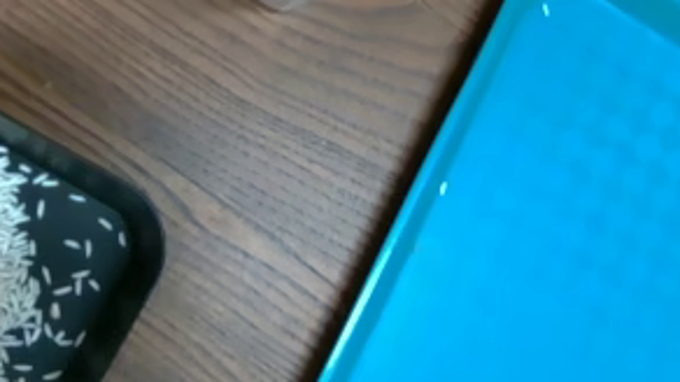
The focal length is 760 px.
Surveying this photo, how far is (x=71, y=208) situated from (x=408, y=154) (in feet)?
0.472

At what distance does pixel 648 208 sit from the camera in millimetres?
368

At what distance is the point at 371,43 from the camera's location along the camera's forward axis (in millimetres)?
330

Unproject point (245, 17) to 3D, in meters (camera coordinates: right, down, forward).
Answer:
(-0.040, -0.073, 0.313)

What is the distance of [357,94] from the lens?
32.7 cm

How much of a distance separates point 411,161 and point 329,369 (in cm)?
9.4

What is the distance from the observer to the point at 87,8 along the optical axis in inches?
11.55

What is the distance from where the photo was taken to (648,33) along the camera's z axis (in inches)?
14.60

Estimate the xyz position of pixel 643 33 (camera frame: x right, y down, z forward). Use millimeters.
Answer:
(142, -75, 370)

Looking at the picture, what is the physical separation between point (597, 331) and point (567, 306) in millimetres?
19

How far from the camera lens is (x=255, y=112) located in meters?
0.314

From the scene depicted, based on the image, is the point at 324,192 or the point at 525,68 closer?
the point at 324,192

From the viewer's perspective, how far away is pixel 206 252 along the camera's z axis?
0.306 metres

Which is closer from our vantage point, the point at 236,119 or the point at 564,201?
the point at 236,119

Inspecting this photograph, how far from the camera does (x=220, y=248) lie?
308 millimetres

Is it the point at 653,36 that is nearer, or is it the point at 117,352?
the point at 117,352

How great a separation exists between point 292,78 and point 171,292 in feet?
0.335

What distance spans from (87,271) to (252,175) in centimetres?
7.7

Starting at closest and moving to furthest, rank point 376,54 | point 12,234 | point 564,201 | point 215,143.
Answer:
point 12,234 → point 215,143 → point 376,54 → point 564,201

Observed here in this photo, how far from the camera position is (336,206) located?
1.060 feet

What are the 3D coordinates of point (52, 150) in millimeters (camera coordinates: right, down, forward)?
(-111, -16, 280)

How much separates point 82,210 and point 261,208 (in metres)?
0.073

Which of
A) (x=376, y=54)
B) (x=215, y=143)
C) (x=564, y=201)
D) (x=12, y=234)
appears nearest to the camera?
(x=12, y=234)
